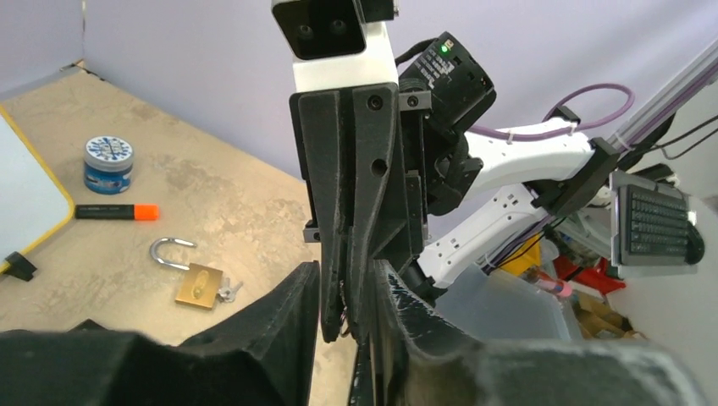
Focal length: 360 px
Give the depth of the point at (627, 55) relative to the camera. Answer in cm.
61.1 centimetres.
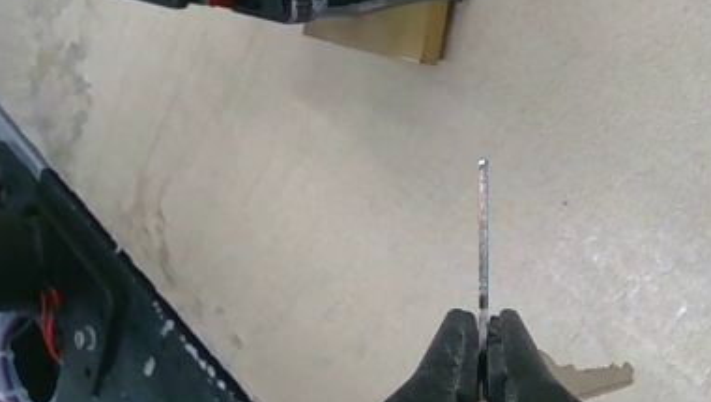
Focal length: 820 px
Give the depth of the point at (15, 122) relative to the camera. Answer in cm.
58.4 centimetres.
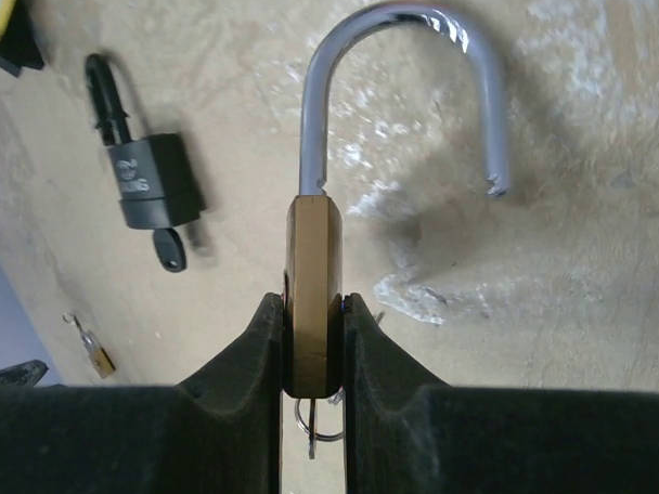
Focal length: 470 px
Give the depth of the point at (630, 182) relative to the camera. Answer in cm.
12.5 centimetres.
